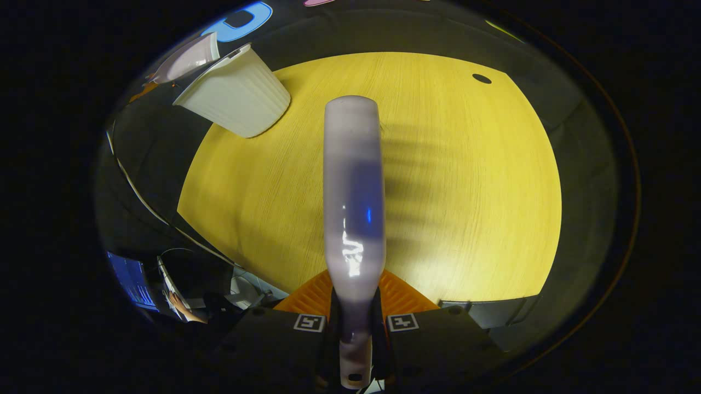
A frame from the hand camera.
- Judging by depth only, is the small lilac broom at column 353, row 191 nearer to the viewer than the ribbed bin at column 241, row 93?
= yes
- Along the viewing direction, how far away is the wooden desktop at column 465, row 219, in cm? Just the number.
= 18.5
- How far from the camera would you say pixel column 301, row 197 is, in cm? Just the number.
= 24.5
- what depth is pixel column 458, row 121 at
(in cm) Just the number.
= 20.6
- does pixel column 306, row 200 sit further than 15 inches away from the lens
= no
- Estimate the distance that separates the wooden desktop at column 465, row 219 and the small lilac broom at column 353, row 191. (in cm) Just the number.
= 17.3
